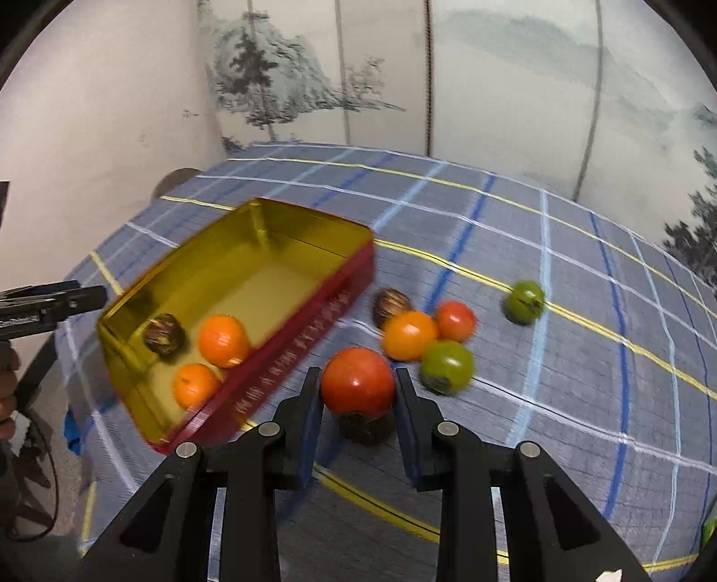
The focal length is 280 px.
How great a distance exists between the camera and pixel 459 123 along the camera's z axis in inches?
27.57

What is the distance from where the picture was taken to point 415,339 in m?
0.18

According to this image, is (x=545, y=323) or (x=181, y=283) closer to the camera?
(x=545, y=323)

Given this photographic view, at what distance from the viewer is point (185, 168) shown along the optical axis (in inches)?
55.87

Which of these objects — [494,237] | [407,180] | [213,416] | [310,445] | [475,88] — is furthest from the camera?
[475,88]

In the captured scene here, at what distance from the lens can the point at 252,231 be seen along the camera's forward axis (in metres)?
0.33

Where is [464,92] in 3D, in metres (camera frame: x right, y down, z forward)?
(0.310, -0.589, 0.622)

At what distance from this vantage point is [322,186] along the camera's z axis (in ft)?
1.42

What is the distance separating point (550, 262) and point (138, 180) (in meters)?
1.90

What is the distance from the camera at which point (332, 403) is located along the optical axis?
0.333 ft

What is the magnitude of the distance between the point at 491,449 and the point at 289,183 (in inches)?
19.12

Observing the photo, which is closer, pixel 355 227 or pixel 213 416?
pixel 213 416

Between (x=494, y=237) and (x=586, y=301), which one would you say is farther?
(x=494, y=237)

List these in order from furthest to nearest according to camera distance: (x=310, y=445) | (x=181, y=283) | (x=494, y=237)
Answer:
(x=494, y=237), (x=181, y=283), (x=310, y=445)

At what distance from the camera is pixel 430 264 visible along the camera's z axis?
27.4 cm

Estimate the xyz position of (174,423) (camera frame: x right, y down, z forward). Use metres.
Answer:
(-0.143, 0.101, 0.163)

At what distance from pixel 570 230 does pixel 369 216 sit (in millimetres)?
309

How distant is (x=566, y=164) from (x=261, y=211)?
0.82 meters

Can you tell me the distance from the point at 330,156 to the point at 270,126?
1061 millimetres

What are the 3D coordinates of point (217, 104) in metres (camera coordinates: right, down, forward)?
(-0.903, -1.219, 1.328)

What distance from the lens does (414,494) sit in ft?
0.43

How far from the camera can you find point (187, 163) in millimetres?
1428

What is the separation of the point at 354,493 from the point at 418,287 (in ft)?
0.59
